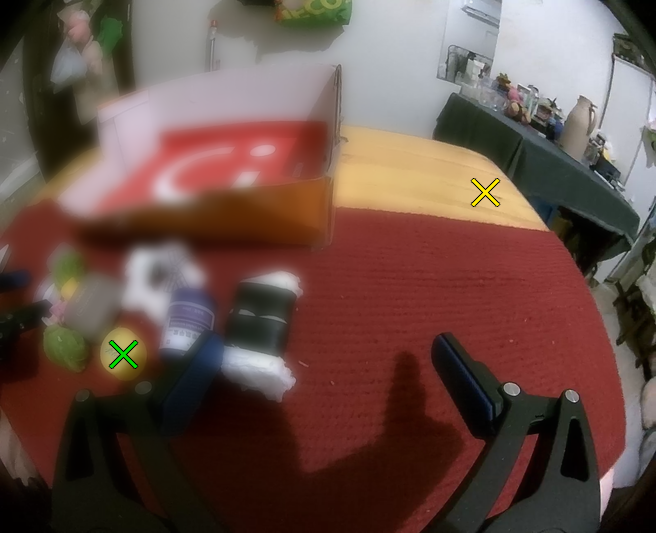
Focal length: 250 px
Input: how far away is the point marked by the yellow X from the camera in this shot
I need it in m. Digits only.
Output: 0.237
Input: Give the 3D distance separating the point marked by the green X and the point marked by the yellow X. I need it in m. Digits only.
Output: 0.338
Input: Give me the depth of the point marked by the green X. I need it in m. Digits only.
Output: 0.090
